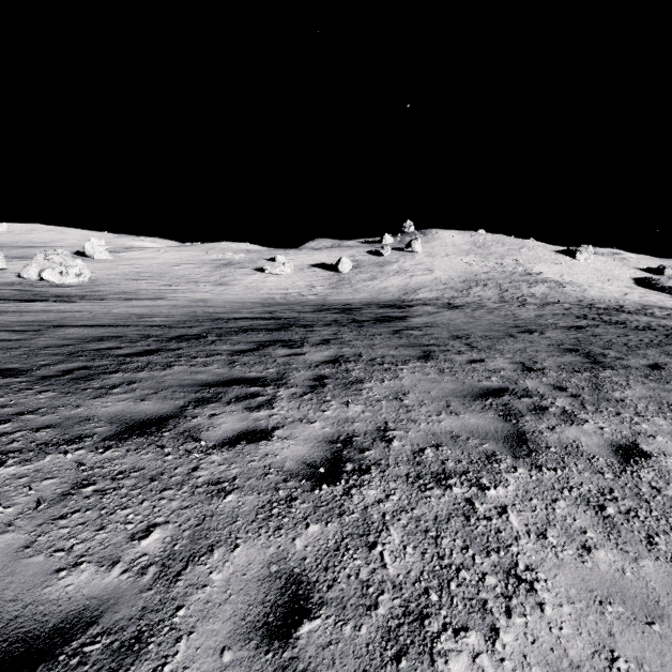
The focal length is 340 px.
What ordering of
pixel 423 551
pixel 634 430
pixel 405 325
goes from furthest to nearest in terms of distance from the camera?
pixel 405 325, pixel 634 430, pixel 423 551

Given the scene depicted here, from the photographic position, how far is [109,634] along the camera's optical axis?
1636mm

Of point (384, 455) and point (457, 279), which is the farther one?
point (457, 279)

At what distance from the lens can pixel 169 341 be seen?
28.9 ft

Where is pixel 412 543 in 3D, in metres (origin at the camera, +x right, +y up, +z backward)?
(0.51, -1.39, -2.28)

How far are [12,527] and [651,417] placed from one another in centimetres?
694

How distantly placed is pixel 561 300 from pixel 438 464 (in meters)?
35.0

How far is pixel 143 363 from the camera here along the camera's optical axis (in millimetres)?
6428

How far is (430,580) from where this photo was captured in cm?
201

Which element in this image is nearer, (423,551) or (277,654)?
(277,654)

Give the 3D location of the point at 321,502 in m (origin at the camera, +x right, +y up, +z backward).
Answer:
(-0.11, -1.29, -2.65)

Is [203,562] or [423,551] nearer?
[203,562]

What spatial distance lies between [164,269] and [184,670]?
4610cm

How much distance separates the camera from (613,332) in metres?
13.9

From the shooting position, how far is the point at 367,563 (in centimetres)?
210

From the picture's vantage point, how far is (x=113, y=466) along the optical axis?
2.99m

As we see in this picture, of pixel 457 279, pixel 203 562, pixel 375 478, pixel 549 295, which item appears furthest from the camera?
pixel 457 279

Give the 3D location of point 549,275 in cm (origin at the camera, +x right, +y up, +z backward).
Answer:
(3192, 903, -5100)

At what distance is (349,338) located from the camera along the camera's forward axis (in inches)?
407

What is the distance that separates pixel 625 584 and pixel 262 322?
507 inches

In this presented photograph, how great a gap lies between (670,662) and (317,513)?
1986 millimetres

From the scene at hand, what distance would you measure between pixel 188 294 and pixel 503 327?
2671cm

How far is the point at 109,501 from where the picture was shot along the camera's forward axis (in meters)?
2.54
